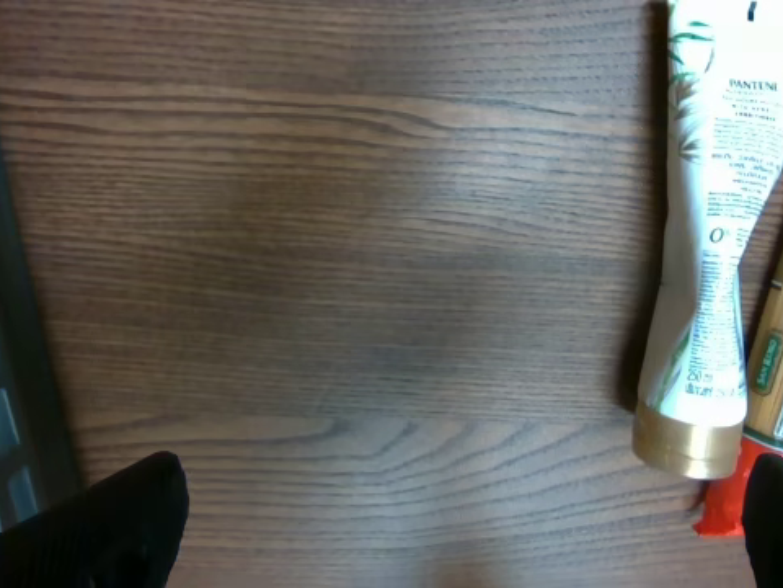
Query: Where does the white Pantene tube at [746, 46] sit, left or right, with respect to the gripper?
Result: The white Pantene tube at [746, 46]? right.
Query: How far ahead of the fingertips, along the approach axis, is the white Pantene tube at [746, 46]? Use centimetres.
Result: 17.3 centimetres along the approach axis.
